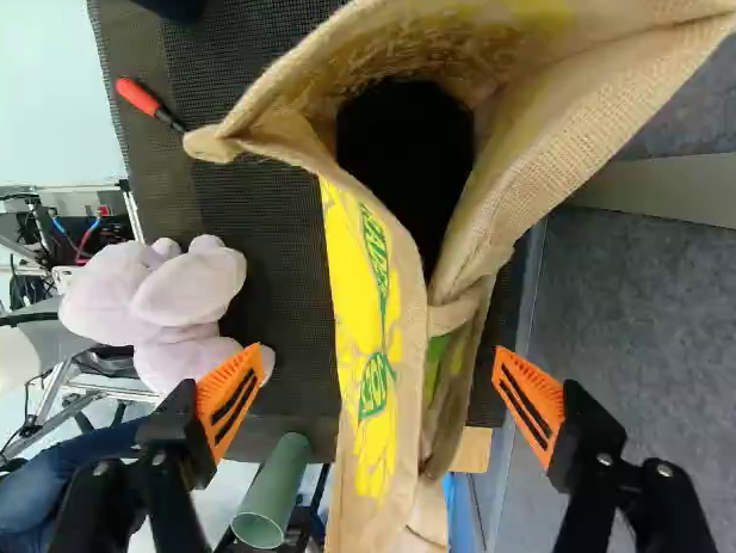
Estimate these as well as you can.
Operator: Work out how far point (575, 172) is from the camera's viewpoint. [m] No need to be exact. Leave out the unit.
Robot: 0.12
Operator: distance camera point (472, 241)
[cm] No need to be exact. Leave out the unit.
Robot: 14
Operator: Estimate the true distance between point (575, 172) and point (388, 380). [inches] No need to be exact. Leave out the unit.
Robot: 7
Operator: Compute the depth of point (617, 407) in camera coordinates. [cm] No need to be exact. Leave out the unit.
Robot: 23
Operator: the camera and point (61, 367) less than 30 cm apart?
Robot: no
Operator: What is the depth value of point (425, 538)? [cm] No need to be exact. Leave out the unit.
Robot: 24
